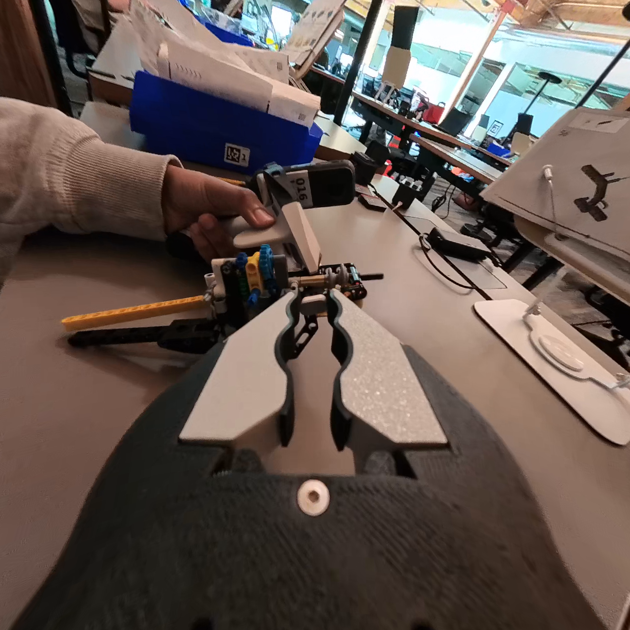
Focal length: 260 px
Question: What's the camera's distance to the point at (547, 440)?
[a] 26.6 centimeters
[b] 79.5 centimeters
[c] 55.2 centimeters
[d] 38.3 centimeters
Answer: a

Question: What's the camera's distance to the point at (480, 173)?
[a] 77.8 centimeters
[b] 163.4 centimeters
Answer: b

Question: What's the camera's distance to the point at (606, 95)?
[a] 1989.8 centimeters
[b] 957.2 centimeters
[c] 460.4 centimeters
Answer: c

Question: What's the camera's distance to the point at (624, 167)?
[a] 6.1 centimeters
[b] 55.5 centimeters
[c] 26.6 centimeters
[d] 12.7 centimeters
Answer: c

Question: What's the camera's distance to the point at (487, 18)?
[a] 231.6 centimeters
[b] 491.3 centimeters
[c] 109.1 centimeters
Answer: b

